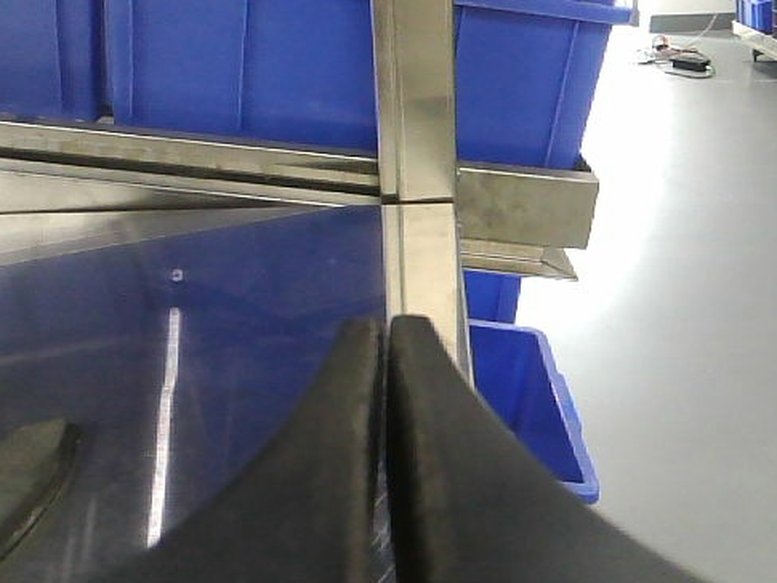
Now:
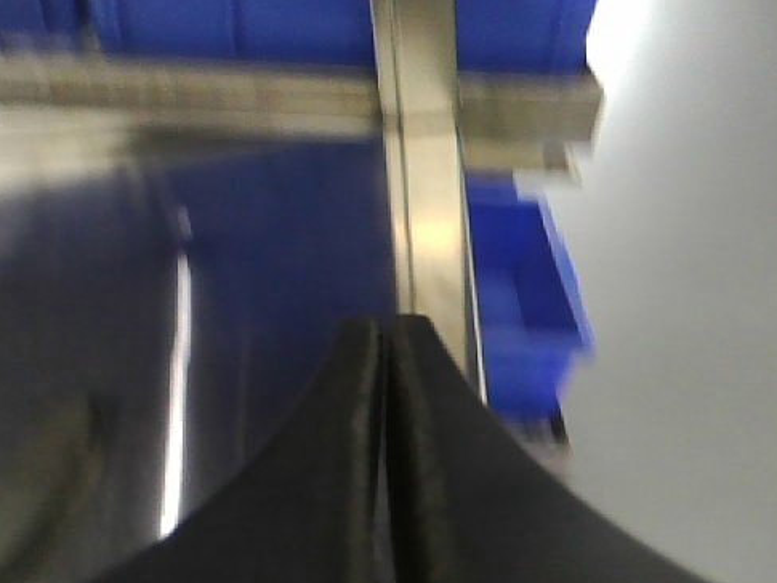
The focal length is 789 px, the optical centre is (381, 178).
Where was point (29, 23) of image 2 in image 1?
[47, 99]
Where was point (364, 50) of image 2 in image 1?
[367, 129]
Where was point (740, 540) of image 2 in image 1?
out of view
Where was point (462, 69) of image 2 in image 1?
[461, 151]
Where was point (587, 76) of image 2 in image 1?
[584, 168]
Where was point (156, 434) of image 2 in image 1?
[130, 459]
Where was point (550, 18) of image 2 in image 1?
[547, 109]
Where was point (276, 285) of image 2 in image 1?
[267, 329]
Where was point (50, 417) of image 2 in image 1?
[22, 436]
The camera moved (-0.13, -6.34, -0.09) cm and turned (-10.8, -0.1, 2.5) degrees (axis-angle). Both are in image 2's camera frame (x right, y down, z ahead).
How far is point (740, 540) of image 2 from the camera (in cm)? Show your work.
Same point in image 1: out of view, so can't triangulate
Depth by eye ≈ 126.9 cm
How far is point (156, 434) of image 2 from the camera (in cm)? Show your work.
Same point in image 1: (130, 459)
Lens distortion: small
With the camera's turn undone = (130, 459) rotated by (10.8, 0.1, -2.5) degrees = (152, 310)
Shift in y = 310 - 434 = -124 px
Pixels from centre = 310 - 178 = 132 px
Depth = (focal length * move down - pixels from centre * move ahead) / shift = (789 * (-6.34) - 132 * (-0.09)) / (-124) = (-5002.26 - (-11.88)) / (-124) = -4990.38 / (-124) = 40.2 cm
